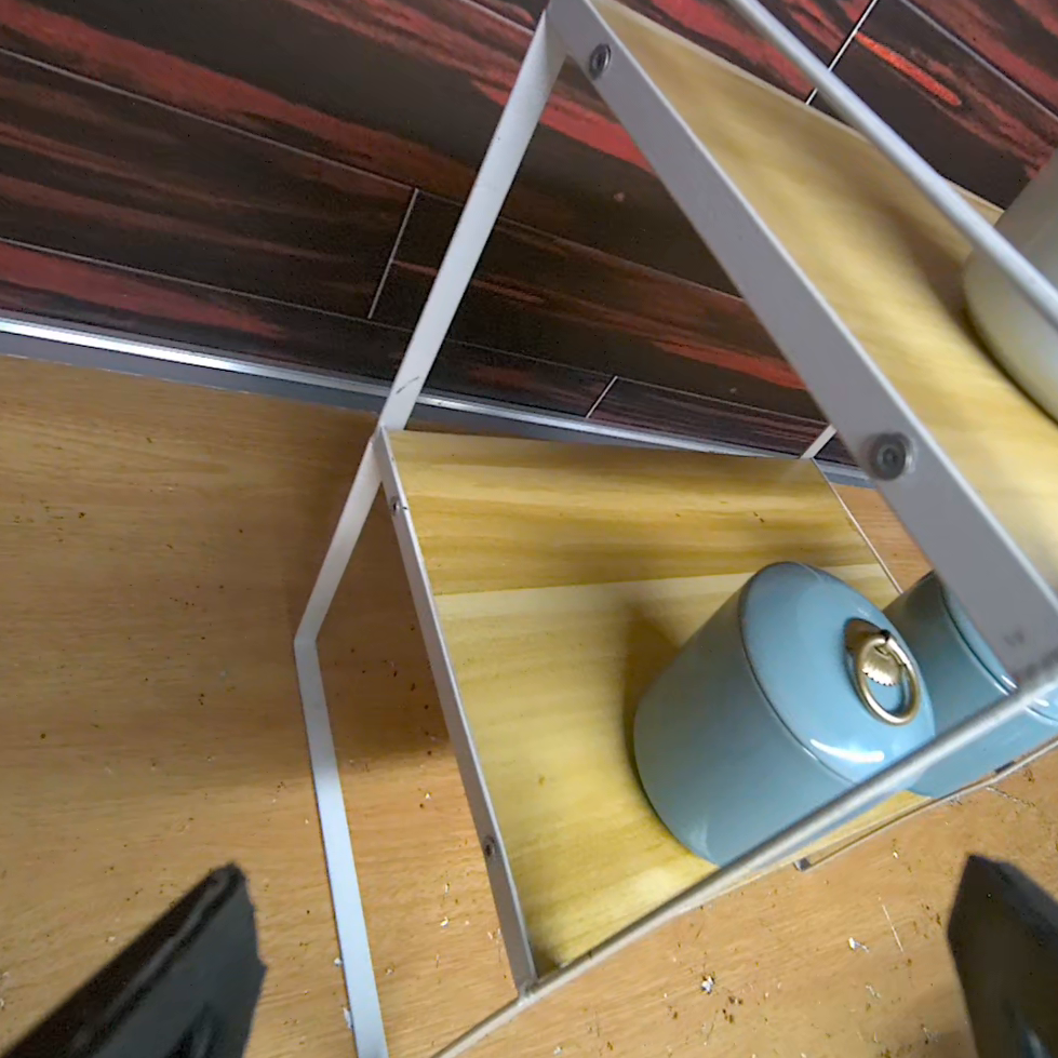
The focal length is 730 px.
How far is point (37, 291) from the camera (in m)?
0.440
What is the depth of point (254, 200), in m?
0.431
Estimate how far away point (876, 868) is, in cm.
51.0
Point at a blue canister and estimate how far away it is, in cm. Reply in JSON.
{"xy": [782, 706], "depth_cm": 20.8}
